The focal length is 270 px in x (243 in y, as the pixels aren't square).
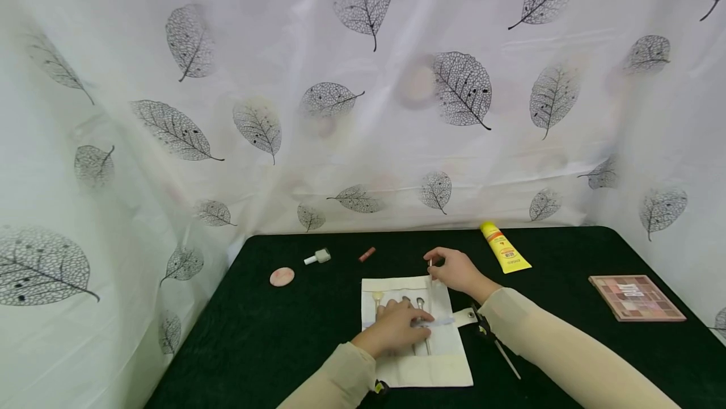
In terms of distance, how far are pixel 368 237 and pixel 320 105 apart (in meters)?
0.416

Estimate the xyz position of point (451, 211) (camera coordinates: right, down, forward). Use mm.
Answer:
(216, 19, 664)

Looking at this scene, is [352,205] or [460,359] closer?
[460,359]

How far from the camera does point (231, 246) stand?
2.560 ft

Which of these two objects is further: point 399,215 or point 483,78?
point 399,215

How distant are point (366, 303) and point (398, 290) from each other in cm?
7.8

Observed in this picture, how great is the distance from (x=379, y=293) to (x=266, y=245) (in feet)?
1.229

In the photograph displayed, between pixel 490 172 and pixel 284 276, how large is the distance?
55.7cm

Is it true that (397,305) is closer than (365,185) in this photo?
Yes

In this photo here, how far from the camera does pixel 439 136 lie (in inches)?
21.48

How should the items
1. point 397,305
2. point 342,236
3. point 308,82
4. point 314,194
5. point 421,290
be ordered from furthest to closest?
point 342,236 → point 314,194 → point 421,290 → point 397,305 → point 308,82

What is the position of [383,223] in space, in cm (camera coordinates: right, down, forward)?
(5.5, 5.8, 72.6)

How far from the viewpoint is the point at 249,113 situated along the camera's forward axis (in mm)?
548

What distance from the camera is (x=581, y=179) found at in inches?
24.30

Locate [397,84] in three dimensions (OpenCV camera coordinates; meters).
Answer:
(0.062, -0.240, 0.486)

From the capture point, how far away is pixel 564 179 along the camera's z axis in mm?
615

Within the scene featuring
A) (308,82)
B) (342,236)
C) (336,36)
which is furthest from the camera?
(342,236)

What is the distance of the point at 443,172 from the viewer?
60.1cm

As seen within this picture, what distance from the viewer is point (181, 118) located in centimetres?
52.3

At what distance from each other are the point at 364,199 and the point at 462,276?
0.975 feet

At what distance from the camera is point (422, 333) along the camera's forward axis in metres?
0.502

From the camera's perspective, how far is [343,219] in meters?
0.715

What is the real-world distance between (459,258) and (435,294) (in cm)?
12.4
